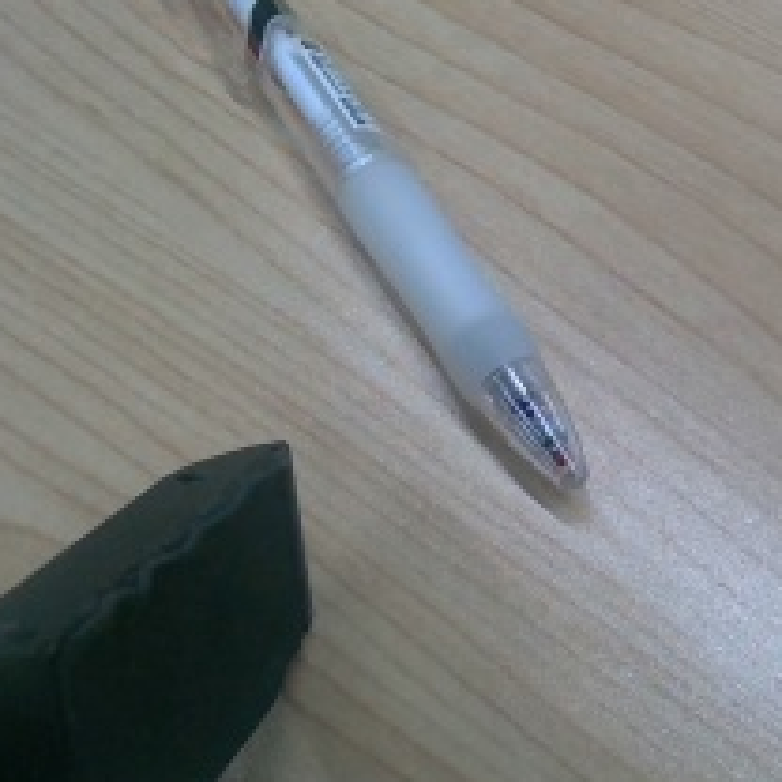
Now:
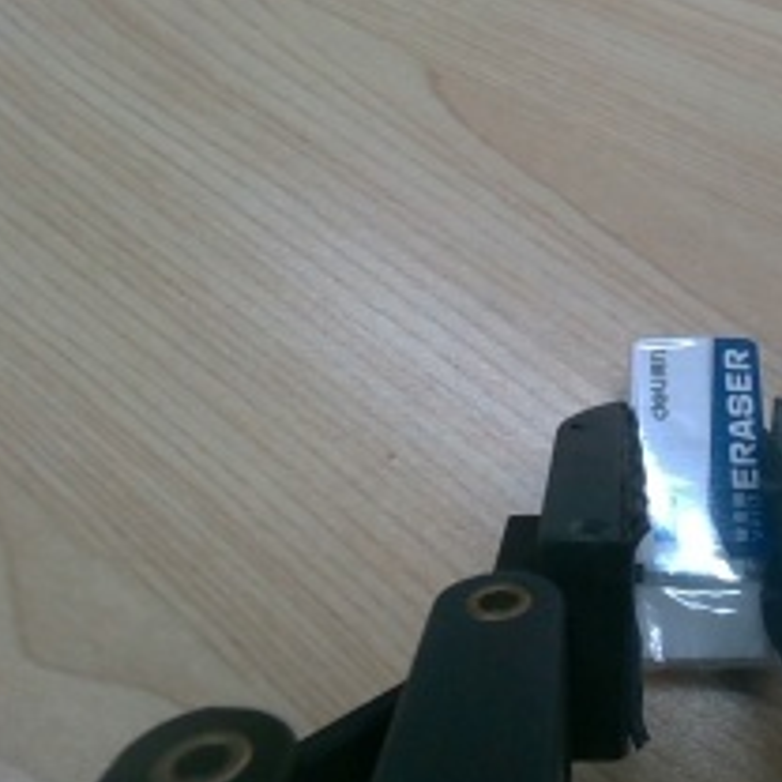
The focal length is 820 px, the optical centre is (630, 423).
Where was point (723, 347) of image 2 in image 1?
out of view
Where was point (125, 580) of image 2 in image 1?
out of view
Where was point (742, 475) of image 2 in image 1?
out of view
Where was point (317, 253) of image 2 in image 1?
out of view
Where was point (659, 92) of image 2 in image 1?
out of view
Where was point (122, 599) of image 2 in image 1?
out of view
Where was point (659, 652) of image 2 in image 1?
out of view
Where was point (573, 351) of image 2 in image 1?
out of view
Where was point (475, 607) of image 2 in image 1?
on the gripper
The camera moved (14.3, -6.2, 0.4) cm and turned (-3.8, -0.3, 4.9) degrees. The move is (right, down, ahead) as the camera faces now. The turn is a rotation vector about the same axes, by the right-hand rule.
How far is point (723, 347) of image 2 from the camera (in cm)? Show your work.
Same point in image 1: out of view, so can't triangulate
Depth ≈ 9.4 cm
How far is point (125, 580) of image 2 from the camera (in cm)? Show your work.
Same point in image 1: out of view, so can't triangulate
Depth ≈ 11.3 cm
